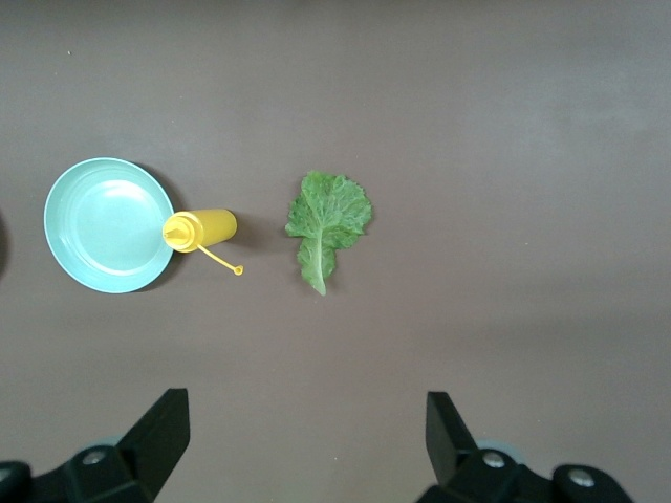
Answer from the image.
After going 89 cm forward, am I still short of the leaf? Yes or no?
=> no
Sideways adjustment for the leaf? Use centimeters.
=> right 0.3 cm
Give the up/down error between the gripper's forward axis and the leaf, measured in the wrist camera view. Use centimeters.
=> up 6.5 cm
